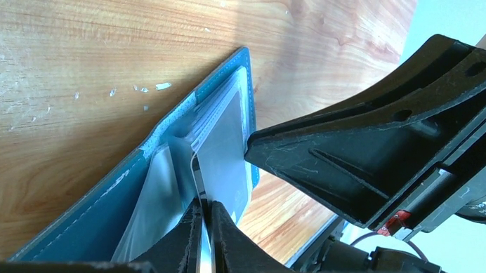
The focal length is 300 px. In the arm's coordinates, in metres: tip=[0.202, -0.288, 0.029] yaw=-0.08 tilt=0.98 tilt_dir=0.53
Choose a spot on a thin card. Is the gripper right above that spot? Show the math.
Thin card: at (196, 172)
Where the gripper would land: (172, 193)
Gap right in the picture ≈ -0.009 m (measured in the arm's xy plane; from this camera angle, the point appears right of the landing spot)
Gap up in the picture ≈ 0.021 m
Picture right, in the arm's axes = (cos(yaw), sin(yaw)) = (cos(-0.08), sin(-0.08)) = (0.997, -0.080)
Picture up, in the arm's axes = (-sin(yaw), cos(yaw)) = (0.080, 0.997)
Move = gap right × picture right + gap up × picture up = -0.009 × (0.997, -0.080) + 0.021 × (0.080, 0.997) = (-0.007, 0.022) m
Goal = tip + move = (0.202, -0.288) + (-0.007, 0.022) = (0.195, -0.266) m
Length of the move = √((-0.007)² + 0.022²) = 0.023 m
Lined up (within 0.02 m)? 0.023 ≥ 0.02, so no
